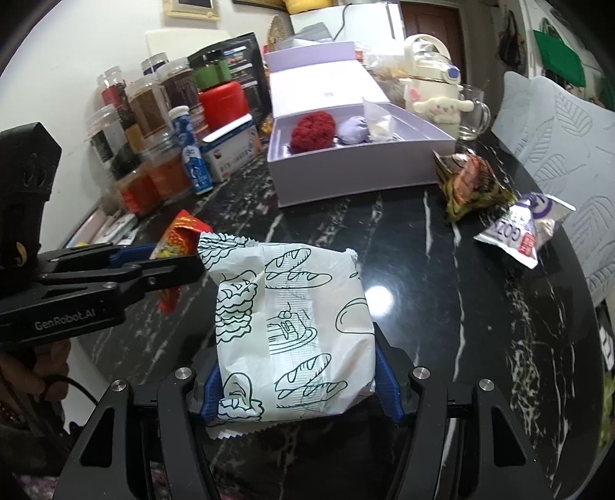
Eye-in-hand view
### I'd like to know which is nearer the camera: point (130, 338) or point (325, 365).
point (325, 365)

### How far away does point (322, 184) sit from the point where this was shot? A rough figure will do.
25 cm

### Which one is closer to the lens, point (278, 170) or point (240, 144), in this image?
point (278, 170)

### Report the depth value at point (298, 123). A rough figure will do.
35 cm

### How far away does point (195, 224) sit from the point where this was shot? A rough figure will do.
14 cm

